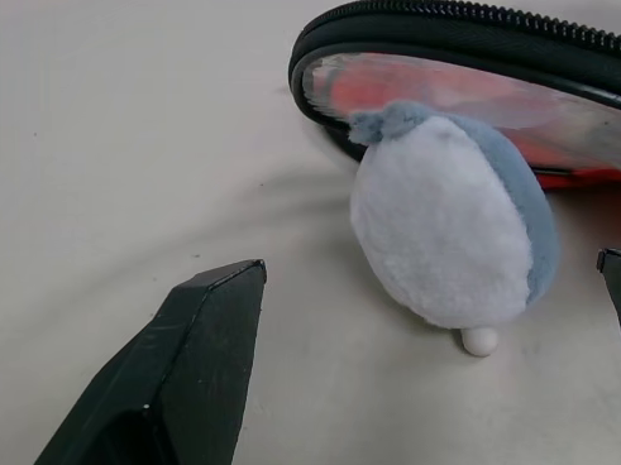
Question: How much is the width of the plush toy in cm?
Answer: Roughly 7.8 centimeters.

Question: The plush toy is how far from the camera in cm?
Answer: Roughly 14.0 centimeters.

